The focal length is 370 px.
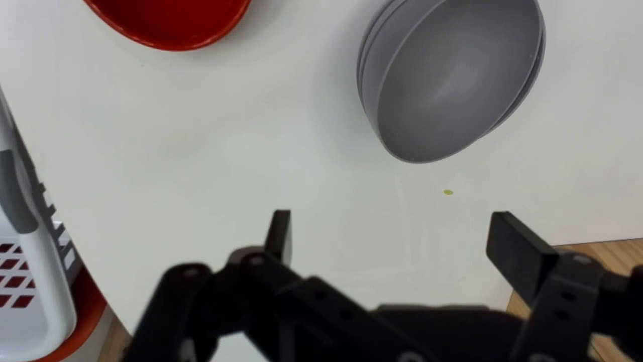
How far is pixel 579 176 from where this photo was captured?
20.76 inches

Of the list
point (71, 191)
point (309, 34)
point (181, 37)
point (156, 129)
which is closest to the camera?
point (181, 37)

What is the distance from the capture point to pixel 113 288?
0.59 meters

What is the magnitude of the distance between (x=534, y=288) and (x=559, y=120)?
17.03 inches

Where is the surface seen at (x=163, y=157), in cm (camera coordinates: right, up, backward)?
(-20.3, 3.2, -46.6)

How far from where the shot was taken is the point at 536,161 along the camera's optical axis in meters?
0.51

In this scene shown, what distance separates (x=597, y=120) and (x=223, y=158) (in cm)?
48.7

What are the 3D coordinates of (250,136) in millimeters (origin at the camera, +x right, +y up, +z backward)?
(-91, 58, -459)

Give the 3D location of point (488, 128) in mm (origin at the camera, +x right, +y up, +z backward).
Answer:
(171, 56, -385)

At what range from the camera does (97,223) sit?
51.8cm

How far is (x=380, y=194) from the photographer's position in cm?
52.2

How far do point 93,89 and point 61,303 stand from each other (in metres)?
0.33

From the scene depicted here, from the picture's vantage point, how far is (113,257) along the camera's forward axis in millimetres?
555

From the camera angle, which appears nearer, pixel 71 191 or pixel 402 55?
pixel 402 55

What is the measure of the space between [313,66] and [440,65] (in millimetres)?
143

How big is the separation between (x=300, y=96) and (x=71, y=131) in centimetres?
27.7

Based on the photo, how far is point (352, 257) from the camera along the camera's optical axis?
1.923ft

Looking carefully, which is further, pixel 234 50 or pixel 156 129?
pixel 156 129

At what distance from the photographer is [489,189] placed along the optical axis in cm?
53.0

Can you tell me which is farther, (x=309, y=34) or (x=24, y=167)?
(x=24, y=167)

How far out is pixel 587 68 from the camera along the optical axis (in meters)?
0.44

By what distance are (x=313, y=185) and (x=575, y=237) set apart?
0.44 m

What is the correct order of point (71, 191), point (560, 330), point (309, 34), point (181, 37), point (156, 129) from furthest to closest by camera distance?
point (71, 191) → point (156, 129) → point (309, 34) → point (181, 37) → point (560, 330)
